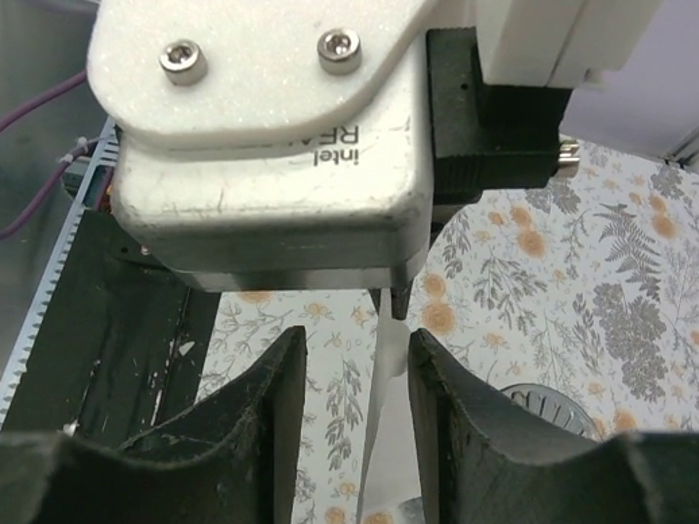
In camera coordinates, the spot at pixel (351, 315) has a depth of 55.4 centimetres.
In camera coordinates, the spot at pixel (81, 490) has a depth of 3.6 centimetres.
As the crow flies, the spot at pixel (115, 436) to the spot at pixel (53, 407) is 5.6 centimetres.
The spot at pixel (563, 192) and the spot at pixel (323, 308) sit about 40.0 centimetres from each other.
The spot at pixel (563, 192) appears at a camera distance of 73.1 centimetres.
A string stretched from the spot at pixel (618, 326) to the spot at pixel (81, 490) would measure 70.1 centimetres.
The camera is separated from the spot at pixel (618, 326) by 63.9 centimetres.
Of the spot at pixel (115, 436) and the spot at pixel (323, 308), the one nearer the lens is the spot at pixel (115, 436).
